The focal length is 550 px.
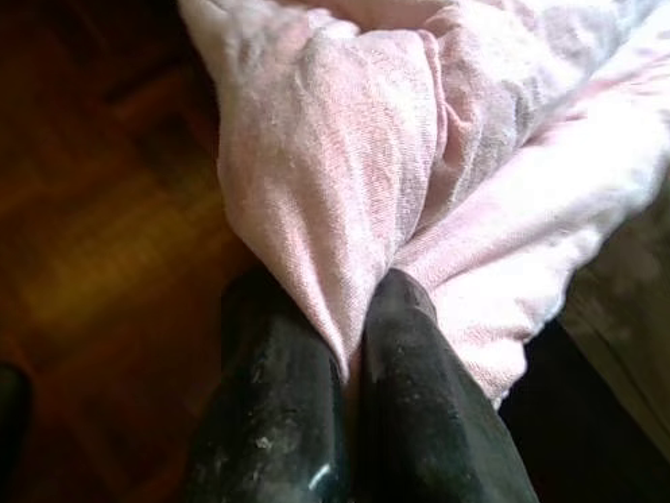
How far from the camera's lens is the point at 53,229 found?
70.2 centimetres

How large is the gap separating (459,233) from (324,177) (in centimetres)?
4.9

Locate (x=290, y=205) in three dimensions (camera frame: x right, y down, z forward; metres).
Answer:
(-0.006, -0.006, 0.073)

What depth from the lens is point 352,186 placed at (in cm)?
7.6

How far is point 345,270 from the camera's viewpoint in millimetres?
70

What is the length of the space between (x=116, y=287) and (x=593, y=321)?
1.793ft

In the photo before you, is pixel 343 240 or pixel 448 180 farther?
pixel 448 180

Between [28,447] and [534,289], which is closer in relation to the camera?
[534,289]

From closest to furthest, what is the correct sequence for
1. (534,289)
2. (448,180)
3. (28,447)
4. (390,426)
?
(390,426), (448,180), (534,289), (28,447)

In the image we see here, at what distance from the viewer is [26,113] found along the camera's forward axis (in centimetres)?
80.3

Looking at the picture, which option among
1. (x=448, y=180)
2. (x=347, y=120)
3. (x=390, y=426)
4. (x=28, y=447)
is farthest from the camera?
(x=28, y=447)

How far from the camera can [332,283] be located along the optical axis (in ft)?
0.228

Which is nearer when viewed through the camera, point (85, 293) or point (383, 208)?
point (383, 208)

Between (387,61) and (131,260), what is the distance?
0.663m

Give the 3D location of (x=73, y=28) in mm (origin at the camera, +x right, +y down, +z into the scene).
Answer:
(-426, -361, 856)

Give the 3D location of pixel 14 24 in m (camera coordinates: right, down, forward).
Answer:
(-0.521, -0.368, 0.850)

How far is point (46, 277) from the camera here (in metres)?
0.675

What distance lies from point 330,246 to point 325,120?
0.020 meters

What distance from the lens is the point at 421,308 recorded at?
0.239 ft

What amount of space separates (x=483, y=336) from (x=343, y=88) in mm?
61

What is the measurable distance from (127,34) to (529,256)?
35.29 inches

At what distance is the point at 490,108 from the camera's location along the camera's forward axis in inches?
4.34

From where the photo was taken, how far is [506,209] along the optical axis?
0.126 meters
